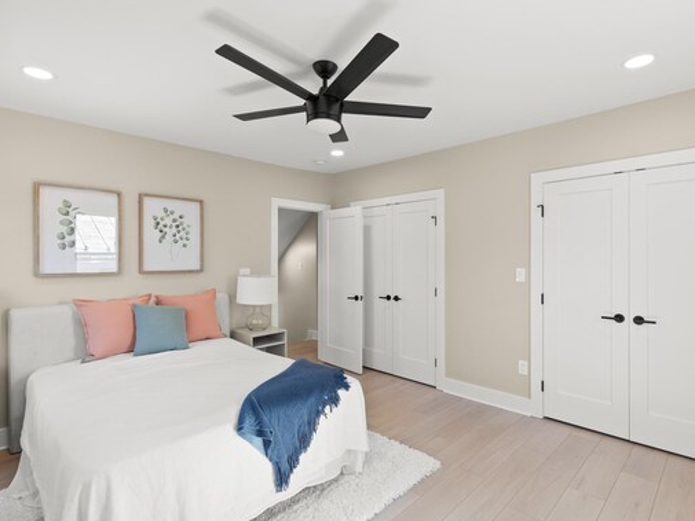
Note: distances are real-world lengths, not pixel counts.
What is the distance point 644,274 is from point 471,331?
4.96 feet

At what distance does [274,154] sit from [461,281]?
240 cm

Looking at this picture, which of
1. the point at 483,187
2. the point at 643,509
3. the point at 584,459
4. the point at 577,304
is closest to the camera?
the point at 643,509

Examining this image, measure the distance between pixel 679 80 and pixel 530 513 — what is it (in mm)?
2836

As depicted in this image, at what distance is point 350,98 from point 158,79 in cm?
125

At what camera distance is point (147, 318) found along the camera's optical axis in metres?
3.12

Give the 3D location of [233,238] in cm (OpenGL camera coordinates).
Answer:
(-125, 24, -420)

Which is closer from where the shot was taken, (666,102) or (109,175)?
(666,102)

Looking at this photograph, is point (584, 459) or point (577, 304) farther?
point (577, 304)

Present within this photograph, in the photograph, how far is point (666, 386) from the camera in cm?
265

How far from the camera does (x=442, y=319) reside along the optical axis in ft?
13.0

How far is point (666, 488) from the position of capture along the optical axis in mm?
2228

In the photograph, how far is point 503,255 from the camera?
3498mm

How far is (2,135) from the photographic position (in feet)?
9.57

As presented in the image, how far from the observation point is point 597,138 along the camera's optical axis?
9.69ft

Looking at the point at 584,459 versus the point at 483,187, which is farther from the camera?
the point at 483,187

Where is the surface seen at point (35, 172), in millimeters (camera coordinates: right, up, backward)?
(-2428, 682, -3043)

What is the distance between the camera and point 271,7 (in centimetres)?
177

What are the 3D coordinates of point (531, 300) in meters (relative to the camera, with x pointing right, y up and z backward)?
(1.62, -0.35, -3.29)

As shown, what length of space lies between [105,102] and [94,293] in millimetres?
1564

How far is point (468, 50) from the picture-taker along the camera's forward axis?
6.90 feet

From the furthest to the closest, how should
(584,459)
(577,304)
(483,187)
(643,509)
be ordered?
(483,187) → (577,304) → (584,459) → (643,509)

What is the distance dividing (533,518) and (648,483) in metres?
0.92
